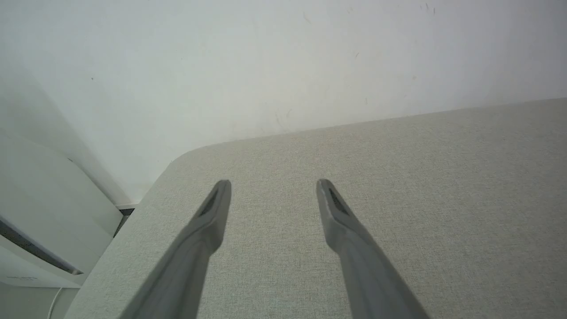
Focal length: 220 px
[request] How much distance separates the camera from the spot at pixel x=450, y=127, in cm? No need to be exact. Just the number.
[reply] 41
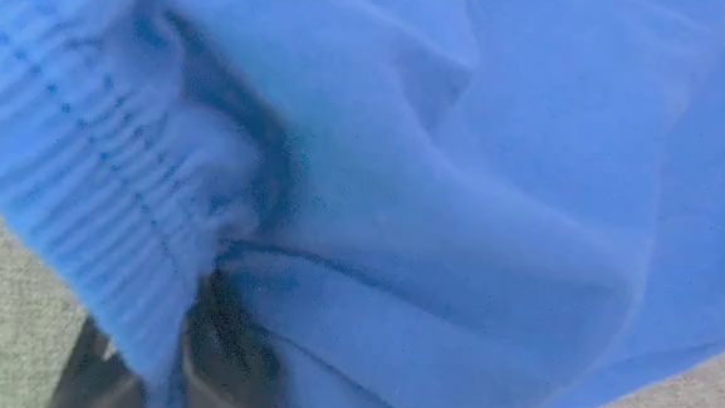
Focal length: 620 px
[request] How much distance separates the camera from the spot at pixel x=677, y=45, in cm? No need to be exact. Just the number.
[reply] 17
